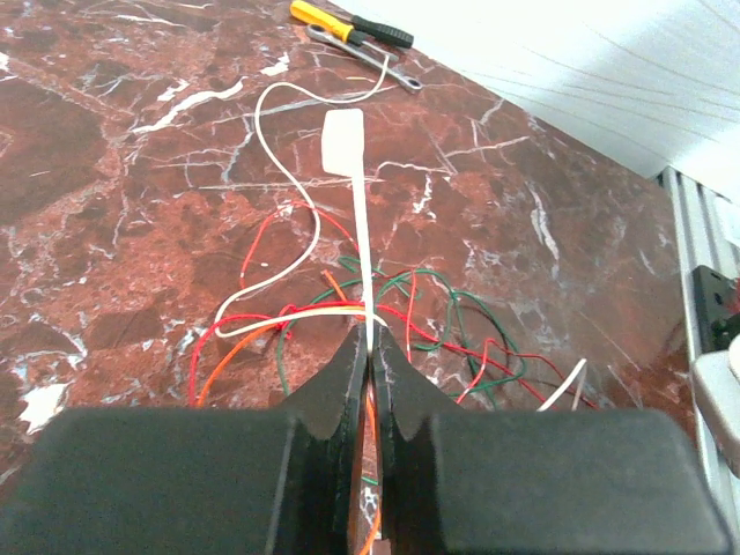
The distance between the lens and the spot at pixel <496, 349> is 28.5 centimeters.
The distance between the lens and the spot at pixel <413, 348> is 26.5 centimeters.
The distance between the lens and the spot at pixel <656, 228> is 45.7 centimeters.
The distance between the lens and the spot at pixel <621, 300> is 36.2 centimeters.
